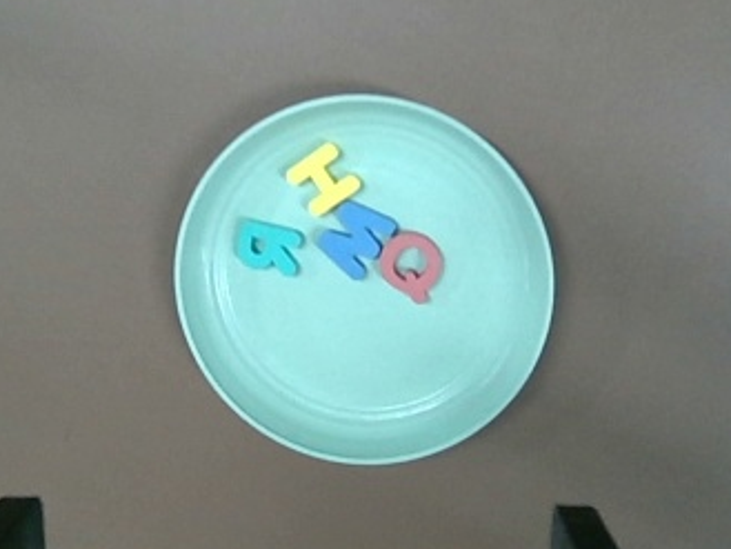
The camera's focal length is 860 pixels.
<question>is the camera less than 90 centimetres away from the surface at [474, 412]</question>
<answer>Yes</answer>
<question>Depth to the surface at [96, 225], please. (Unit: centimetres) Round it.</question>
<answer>Its depth is about 49 centimetres.</answer>
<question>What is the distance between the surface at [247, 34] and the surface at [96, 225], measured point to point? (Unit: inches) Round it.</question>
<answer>Looks like 5 inches.</answer>
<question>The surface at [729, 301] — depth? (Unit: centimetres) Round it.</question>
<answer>The surface at [729, 301] sits about 46 centimetres away.</answer>
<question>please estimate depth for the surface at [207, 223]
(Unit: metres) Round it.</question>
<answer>The surface at [207, 223] sits about 0.46 metres away.</answer>
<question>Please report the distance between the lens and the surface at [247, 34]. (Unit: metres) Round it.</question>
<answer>It's 0.45 metres away.</answer>
